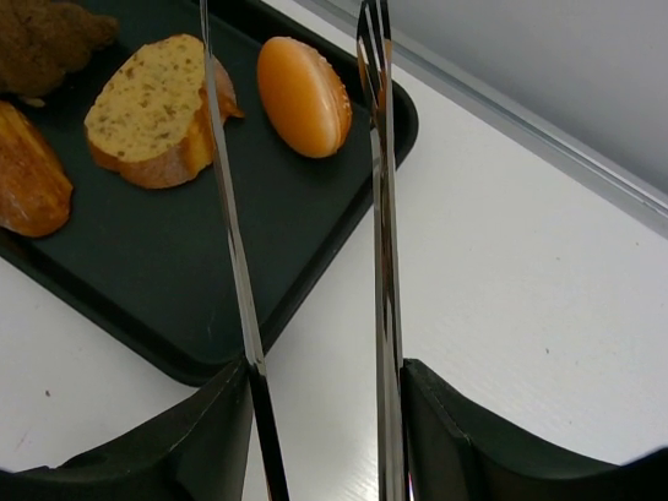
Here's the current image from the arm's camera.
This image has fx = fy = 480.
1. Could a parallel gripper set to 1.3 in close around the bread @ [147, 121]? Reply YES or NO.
NO
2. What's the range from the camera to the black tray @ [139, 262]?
12.3 in
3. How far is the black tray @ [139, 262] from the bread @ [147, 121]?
3.6 in
